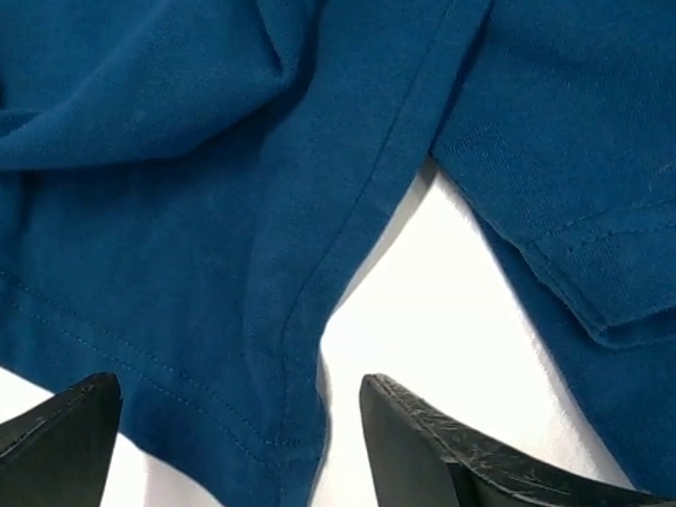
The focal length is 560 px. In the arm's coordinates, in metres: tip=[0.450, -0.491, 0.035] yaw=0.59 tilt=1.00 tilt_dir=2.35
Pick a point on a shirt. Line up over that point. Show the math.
Shirt: pixel (284, 472)
Going straight down, the gripper lands at: (242, 383)
Gap right in the picture ≈ 0.011 m
Gap up in the picture ≈ -0.024 m
Picture right, in the arm's axes = (cos(yaw), sin(yaw)) = (cos(0.59), sin(0.59)) = (0.831, 0.556)
Picture up, in the arm's axes = (-sin(yaw), cos(yaw)) = (-0.556, 0.831)
Move = gap right · picture right + gap up · picture up = 0.011 · (0.831, 0.556) + (-0.024) · (-0.556, 0.831) = (0.022, -0.014) m
Target = tip + move = (0.450, -0.491) + (0.022, -0.014) = (0.472, -0.505) m
Length of the move = √(0.022² + (-0.014)²) = 0.026 m
Lined up to begin with (within 0.02 m)? 0.026 ≥ 0.02, so no
